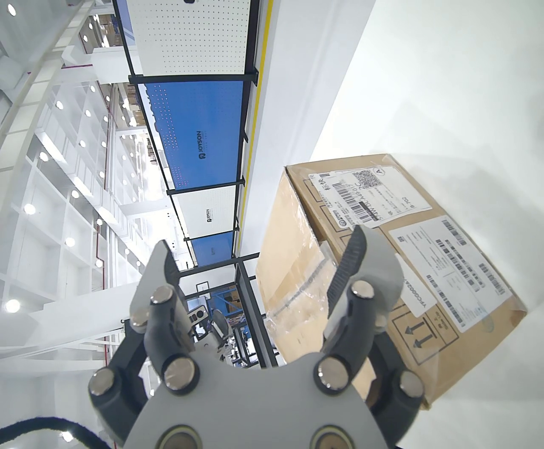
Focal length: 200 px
I'd like the distance from the camera to the box at pixel x=288, y=239.

25.9 centimeters

Is the spot at pixel x=468, y=108 out past 9 centimeters from the camera? Reply YES or NO.

YES

How far off is the box at pixel x=288, y=239 from the spot at pixel x=447, y=127?

21.6 centimeters

How much distance separates the camera from the spot at pixel x=156, y=14?

140.3 centimeters

Who's farther from the camera here, the spot at pixel x=396, y=29 or the spot at pixel x=233, y=194?

The spot at pixel x=233, y=194

Where along the depth axis is the spot at pixel x=211, y=85, counting from the camera?

188.0 centimeters

Using depth, how far is the spot at pixel x=468, y=108 from the spot at pixel x=290, y=55?

171.8 centimeters

What's the z-distance of the spot at pixel x=447, y=127 from the camera?

20.5 centimeters

